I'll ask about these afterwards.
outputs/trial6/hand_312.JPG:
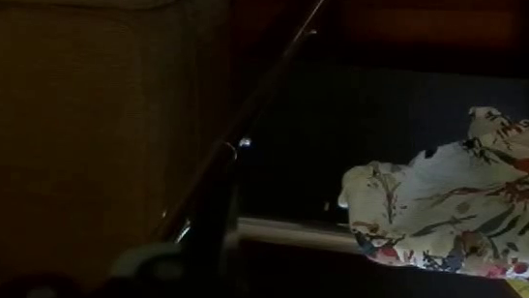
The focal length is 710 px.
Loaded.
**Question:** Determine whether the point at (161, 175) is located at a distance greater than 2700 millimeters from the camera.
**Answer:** No

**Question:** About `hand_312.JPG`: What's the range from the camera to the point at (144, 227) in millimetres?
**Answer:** Approx. 1154 millimeters

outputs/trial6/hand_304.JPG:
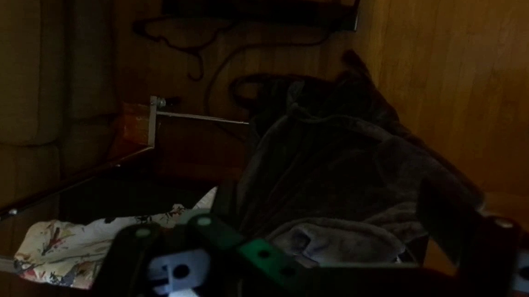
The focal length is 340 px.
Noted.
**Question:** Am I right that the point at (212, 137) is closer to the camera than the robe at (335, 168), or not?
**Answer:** No

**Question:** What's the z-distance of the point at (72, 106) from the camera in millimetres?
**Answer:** Approx. 1048 millimeters

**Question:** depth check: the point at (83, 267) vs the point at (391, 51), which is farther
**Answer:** The point at (391, 51)

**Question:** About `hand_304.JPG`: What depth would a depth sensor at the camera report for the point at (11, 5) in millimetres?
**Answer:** Approx. 815 millimeters

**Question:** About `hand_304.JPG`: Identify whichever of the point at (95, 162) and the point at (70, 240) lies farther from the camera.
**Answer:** The point at (95, 162)

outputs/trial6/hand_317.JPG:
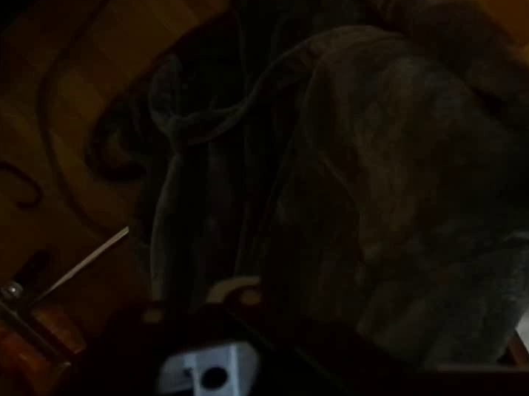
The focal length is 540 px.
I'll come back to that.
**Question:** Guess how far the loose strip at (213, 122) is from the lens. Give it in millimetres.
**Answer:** Approx. 751 millimeters

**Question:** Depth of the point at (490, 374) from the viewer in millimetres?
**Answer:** Approx. 91 millimeters

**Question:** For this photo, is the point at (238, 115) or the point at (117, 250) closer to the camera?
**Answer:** The point at (238, 115)

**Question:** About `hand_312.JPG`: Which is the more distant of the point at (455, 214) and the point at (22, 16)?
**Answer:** The point at (22, 16)

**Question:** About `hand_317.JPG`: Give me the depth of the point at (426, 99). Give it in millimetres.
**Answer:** Approx. 296 millimeters

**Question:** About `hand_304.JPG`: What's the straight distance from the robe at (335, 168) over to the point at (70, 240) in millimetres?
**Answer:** Approx. 570 millimeters

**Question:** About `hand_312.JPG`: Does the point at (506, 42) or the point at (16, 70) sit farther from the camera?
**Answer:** The point at (506, 42)

